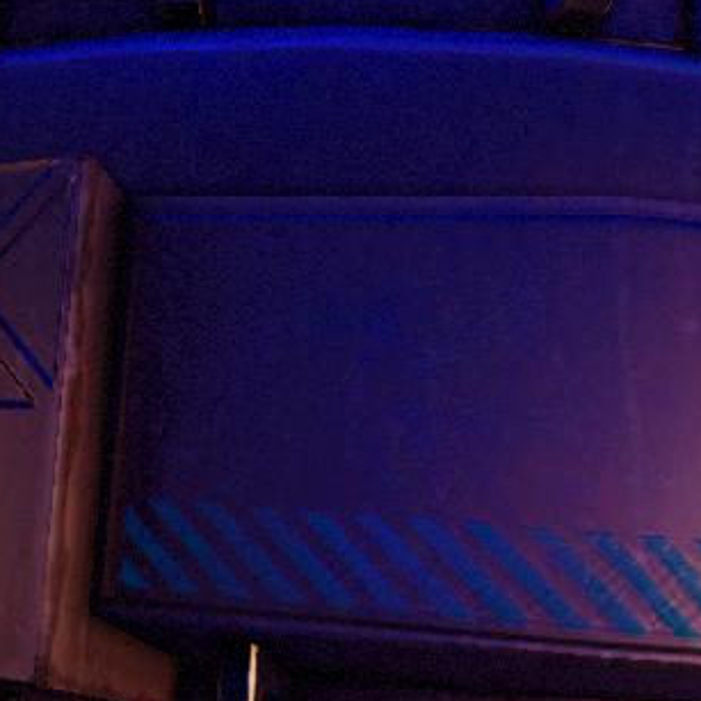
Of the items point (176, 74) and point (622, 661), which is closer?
point (622, 661)

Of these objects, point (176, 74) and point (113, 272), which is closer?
point (113, 272)

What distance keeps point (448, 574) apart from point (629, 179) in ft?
2.51

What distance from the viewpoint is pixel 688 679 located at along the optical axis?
116 centimetres

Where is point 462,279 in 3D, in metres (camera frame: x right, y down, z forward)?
(0.15, -0.09, 1.16)

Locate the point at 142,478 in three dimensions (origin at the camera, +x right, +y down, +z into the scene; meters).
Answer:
(-0.32, 0.20, 1.06)

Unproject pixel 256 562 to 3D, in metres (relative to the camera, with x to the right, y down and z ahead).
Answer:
(-0.14, 0.31, 1.04)

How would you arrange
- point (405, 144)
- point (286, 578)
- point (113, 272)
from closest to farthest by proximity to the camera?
point (286, 578) → point (113, 272) → point (405, 144)

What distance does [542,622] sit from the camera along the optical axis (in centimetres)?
104

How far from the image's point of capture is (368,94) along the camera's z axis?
4.50 ft

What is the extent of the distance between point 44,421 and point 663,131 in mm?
1152

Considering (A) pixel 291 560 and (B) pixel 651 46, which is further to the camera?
(B) pixel 651 46

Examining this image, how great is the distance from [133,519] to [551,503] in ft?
1.97

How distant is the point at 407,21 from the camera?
1614 mm

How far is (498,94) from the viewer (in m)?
1.41

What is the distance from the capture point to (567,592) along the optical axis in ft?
3.45

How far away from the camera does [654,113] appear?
4.81 feet

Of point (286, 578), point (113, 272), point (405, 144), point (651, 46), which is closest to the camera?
point (286, 578)

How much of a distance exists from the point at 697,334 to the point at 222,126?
2.68 feet

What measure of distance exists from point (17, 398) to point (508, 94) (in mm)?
971

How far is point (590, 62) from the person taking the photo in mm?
1456

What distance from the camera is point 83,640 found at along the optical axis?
979 mm

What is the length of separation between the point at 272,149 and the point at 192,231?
0.83ft
